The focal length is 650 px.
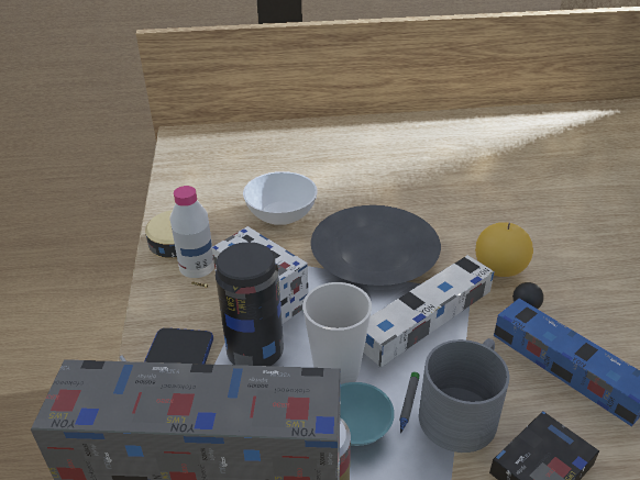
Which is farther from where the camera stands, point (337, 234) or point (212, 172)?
point (212, 172)

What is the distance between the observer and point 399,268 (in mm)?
934

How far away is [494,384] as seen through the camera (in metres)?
0.722

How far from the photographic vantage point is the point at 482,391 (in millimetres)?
748

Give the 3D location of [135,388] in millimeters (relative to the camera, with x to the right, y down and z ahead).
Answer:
(-120, 97, 427)

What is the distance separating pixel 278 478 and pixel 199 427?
0.212 ft

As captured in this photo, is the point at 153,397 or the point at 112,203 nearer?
the point at 153,397

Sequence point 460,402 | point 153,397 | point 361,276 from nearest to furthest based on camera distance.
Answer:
point 153,397 < point 460,402 < point 361,276

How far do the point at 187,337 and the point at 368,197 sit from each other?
1.350 feet

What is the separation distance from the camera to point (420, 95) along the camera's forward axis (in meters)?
1.313

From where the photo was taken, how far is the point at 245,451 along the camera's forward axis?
40.6 centimetres

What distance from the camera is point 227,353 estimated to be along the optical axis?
80.2 cm

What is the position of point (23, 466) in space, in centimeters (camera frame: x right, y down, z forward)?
(-69.2, 52.9, 153.1)

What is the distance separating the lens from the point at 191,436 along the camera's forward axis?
39.9 centimetres

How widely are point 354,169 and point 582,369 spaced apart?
0.553 meters

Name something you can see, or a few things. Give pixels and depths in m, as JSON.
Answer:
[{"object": "bowl", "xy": [365, 412], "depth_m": 0.740}, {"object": "box", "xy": [543, 461], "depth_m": 0.661}, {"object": "jar", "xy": [250, 304], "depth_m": 0.722}, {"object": "ball", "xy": [529, 294], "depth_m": 0.845}]

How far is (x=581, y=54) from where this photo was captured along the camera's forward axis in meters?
1.296

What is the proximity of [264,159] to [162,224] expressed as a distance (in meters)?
0.280
